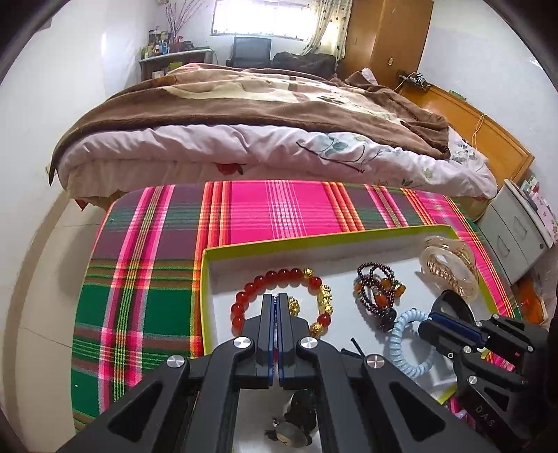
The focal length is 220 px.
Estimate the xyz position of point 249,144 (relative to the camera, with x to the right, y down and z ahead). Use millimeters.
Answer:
(-61, -227, 449)

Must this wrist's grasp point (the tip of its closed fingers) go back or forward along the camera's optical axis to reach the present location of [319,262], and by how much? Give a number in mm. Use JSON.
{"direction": "forward", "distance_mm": 44}

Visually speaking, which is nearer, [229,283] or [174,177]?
[229,283]

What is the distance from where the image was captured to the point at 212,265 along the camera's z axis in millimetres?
146

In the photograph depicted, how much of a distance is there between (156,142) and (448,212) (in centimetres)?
61.2

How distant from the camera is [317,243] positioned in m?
0.16

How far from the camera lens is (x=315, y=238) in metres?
0.16

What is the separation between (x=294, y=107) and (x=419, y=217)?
0.56 m

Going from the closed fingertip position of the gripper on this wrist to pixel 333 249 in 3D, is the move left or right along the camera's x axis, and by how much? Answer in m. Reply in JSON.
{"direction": "right", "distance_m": 0.047}

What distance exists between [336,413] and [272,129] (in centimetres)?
53.2

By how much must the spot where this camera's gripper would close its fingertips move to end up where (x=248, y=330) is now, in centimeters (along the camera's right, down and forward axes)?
(-1.2, 0.4, -4.0)

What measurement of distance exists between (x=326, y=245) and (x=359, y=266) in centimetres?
3.7

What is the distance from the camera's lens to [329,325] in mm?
147

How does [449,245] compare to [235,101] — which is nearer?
[449,245]

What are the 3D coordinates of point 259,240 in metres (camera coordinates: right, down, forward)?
(-0.015, -0.003, 0.193)

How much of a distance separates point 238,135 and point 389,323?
0.47 m

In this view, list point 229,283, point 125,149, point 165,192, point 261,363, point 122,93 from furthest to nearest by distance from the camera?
point 122,93, point 125,149, point 165,192, point 229,283, point 261,363

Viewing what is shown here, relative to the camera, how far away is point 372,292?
166 mm

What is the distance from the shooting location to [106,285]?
139mm

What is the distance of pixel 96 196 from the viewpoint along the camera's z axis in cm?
41.7

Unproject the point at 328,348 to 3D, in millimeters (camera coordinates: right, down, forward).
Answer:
(20, 40, 74)

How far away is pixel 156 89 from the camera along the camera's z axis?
1.560 feet

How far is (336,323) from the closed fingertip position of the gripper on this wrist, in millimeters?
55

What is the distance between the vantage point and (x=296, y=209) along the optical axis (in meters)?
0.22

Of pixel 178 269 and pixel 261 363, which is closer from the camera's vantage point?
pixel 261 363

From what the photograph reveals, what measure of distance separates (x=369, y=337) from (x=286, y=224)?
0.13 meters

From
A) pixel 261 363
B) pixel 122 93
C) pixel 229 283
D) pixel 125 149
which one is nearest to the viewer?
pixel 261 363
